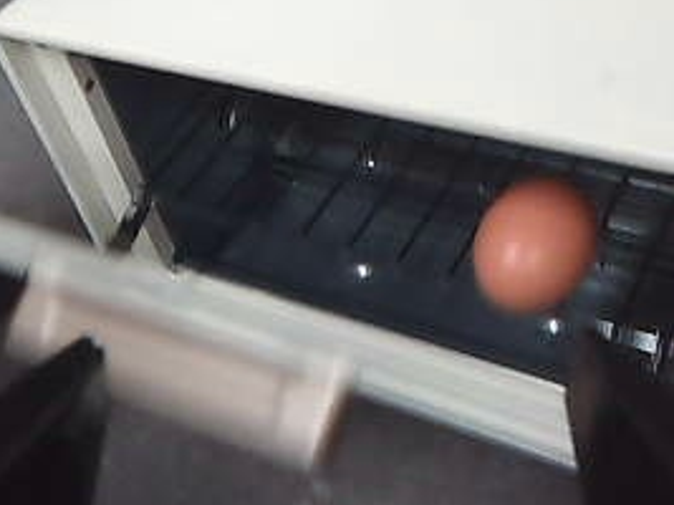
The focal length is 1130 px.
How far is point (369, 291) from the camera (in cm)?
55.4
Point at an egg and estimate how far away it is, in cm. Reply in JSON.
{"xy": [533, 251], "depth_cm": 41.7}
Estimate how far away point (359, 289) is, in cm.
55.6
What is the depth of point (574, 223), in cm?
42.1
